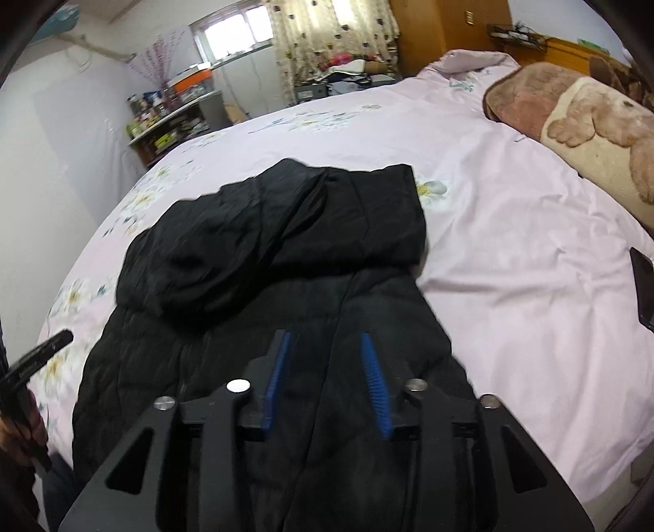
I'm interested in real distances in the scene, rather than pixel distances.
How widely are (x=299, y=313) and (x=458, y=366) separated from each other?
14.3cm

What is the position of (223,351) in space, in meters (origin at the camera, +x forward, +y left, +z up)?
(0.214, 0.095, -0.073)

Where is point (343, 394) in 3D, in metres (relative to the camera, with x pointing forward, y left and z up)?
(0.169, -0.013, -0.089)

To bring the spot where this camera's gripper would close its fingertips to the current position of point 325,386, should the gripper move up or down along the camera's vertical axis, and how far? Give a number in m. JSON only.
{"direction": "down", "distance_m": 0.049}

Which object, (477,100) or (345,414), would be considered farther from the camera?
(477,100)

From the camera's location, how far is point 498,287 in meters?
0.218

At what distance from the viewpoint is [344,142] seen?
53.2cm

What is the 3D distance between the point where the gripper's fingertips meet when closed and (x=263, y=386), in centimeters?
5.8

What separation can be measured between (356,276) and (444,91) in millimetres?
950

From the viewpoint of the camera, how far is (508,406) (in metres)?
0.143

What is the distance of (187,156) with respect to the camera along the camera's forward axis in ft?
2.739

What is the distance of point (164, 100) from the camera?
1.338 m

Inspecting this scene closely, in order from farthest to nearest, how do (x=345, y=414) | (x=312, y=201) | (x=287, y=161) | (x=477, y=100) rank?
(x=477, y=100) > (x=287, y=161) > (x=312, y=201) > (x=345, y=414)

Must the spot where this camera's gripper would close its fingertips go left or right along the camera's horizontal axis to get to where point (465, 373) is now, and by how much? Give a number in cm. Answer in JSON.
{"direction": "right", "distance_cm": 9.8}

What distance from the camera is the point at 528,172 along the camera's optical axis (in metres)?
0.316

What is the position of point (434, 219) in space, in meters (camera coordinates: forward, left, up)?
(0.302, -0.143, 0.071)

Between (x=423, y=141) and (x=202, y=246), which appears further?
(x=423, y=141)

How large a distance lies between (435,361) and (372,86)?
5.556ft

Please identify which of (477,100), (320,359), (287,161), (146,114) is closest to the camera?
(320,359)

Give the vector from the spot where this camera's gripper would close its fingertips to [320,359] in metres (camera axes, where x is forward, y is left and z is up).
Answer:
(0.062, 0.005, -0.032)

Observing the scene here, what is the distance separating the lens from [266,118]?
0.927 meters

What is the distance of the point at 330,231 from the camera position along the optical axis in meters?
0.261

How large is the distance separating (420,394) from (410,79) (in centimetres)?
140.8

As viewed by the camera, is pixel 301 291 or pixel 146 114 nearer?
pixel 301 291

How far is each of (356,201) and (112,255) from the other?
605 mm

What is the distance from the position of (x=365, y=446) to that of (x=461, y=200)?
12.87 inches

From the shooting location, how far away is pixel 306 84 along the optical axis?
4.707 ft
